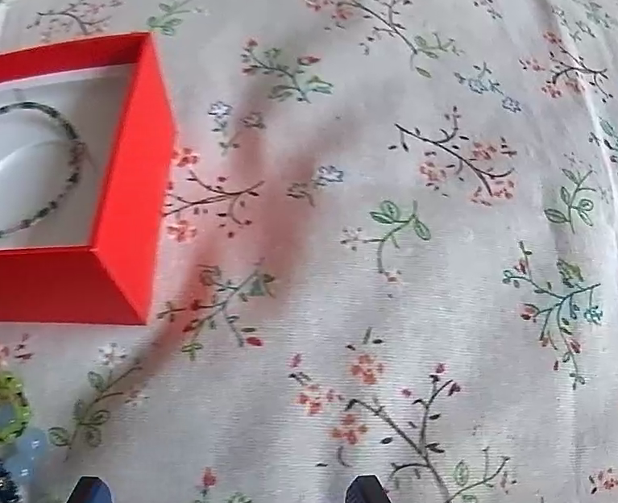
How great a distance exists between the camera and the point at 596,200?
0.649 ft

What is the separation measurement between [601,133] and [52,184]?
24.6 cm

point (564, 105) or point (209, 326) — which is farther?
point (564, 105)

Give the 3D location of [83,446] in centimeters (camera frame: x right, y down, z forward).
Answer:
(-7.8, 6.5, 14.8)

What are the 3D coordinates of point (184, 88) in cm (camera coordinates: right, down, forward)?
(-5.5, -7.9, 22.2)

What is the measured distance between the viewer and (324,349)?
0.528ft

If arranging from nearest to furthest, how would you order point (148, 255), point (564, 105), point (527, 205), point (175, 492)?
point (175, 492), point (148, 255), point (527, 205), point (564, 105)

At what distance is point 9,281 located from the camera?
13.2cm

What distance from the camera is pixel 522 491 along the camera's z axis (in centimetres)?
14.5

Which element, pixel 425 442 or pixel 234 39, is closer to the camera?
pixel 425 442

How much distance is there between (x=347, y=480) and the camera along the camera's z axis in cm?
14.6

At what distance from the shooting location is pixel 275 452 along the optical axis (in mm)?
148

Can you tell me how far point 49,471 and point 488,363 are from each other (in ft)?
0.53

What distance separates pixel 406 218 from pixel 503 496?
0.345 feet

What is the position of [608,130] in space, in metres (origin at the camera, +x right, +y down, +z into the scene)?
(0.154, -0.070, 0.217)

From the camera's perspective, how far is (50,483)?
142mm

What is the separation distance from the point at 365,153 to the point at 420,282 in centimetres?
6.0

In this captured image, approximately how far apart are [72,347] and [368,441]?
11.0cm

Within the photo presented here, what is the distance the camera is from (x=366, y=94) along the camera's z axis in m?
0.22

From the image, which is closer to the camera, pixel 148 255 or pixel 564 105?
pixel 148 255

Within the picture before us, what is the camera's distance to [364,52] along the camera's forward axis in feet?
0.75

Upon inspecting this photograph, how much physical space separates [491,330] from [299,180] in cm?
9.2

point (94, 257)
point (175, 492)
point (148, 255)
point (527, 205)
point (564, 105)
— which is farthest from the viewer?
point (564, 105)
